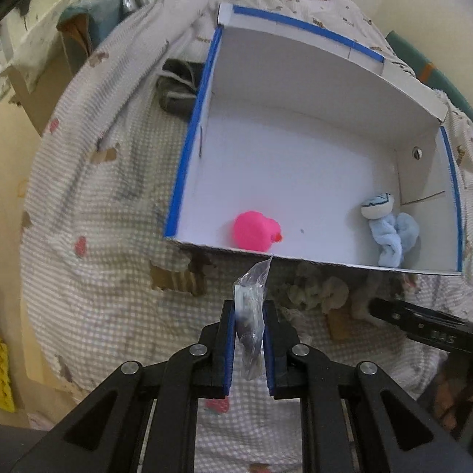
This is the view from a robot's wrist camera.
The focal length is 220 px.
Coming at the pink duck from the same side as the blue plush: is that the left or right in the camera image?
right
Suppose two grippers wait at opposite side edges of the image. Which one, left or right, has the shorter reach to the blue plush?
right
